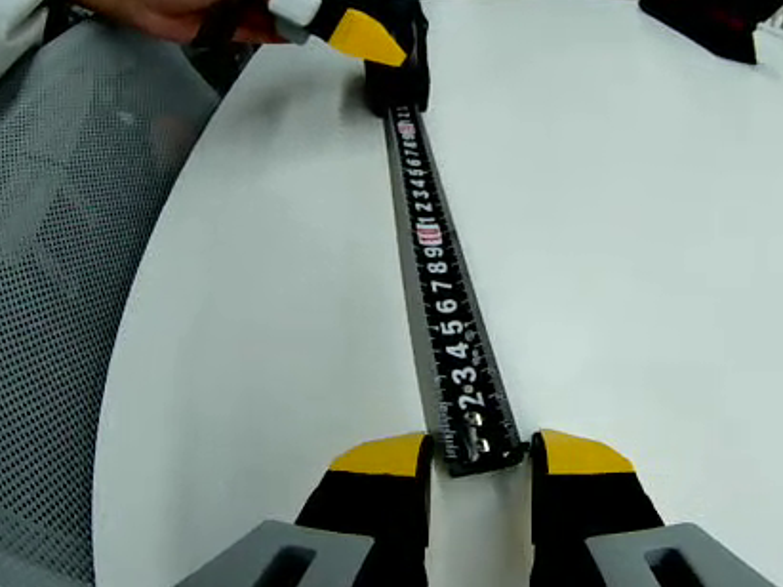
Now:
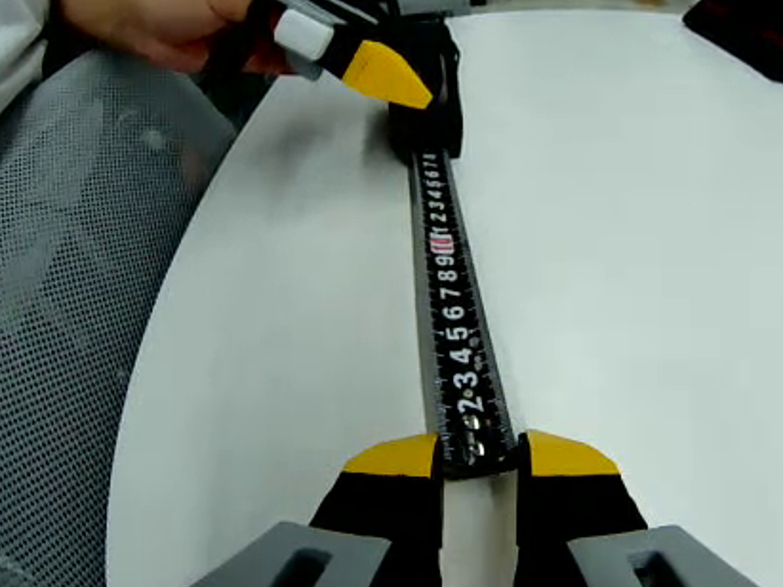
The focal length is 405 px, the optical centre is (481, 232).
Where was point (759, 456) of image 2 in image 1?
[699, 350]
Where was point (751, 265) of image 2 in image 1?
[686, 199]
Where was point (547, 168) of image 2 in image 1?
[504, 120]
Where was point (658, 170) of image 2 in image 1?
[602, 123]
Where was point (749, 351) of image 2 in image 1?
[684, 264]
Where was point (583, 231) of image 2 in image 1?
[534, 168]
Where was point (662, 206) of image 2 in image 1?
[604, 151]
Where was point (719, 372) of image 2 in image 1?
[656, 278]
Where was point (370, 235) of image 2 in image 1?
[349, 173]
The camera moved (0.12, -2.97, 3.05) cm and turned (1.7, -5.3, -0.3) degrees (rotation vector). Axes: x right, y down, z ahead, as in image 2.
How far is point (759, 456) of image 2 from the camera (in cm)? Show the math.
In image 1: (699, 350)
Lens distortion: too large to triangulate
Depth ≈ 10.9 cm
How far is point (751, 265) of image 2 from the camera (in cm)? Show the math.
In image 1: (686, 199)
Lens distortion: too large to triangulate
Depth ≈ 17.5 cm
